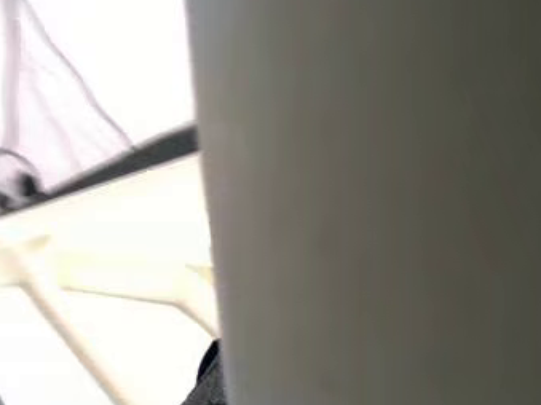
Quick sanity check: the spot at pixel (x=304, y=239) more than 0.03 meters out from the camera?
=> Yes
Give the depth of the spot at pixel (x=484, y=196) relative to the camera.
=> Roughly 4.5 centimeters
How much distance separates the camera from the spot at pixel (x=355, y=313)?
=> Roughly 5.2 centimeters
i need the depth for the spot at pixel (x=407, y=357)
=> Roughly 5.1 centimeters
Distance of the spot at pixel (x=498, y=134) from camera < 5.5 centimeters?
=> Yes
